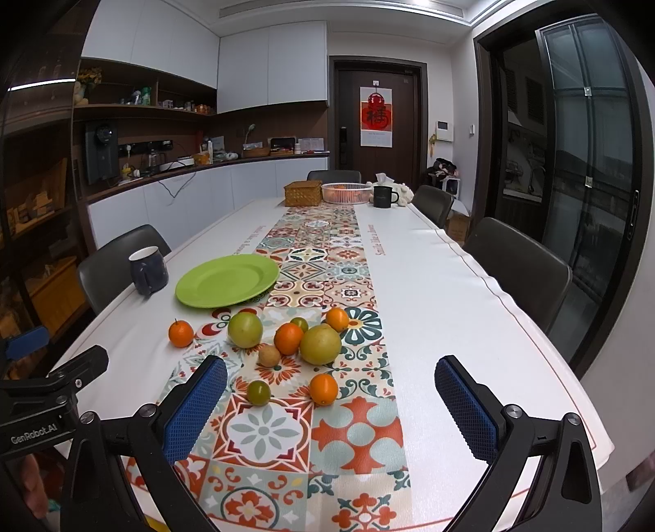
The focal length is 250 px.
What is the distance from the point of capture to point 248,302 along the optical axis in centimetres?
43.3

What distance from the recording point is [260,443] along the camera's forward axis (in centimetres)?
20.8

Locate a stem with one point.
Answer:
(176, 321)

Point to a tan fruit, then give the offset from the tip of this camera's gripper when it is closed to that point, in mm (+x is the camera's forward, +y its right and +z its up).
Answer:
[268,355], offset (163, -77, -53)

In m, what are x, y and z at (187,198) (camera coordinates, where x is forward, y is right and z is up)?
(1.401, -0.945, 0.545)

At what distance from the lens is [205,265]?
534 mm

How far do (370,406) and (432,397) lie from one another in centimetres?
7.5

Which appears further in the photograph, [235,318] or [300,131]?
[300,131]

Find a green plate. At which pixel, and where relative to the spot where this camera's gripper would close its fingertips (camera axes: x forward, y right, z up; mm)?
(227, 280), offset (365, -216, 38)

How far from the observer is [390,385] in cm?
27.5

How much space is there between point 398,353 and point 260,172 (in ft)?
7.069

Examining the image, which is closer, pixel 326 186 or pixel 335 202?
pixel 335 202

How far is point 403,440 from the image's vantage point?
209 mm

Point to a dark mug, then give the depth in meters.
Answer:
(147, 269), 0.434 meters

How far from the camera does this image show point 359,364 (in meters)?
0.307

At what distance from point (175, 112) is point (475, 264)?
86.34 inches

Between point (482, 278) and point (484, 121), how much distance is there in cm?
180.0

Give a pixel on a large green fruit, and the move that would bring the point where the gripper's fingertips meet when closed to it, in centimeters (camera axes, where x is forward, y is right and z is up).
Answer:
[245, 329], offset (18.1, -11.2, -2.6)

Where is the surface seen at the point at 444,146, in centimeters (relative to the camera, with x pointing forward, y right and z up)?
(209.9, 114.4, 136.2)

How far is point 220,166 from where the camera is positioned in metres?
1.789

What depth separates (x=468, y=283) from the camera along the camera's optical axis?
48.5 centimetres

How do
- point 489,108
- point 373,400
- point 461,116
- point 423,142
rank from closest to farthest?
point 373,400, point 489,108, point 461,116, point 423,142
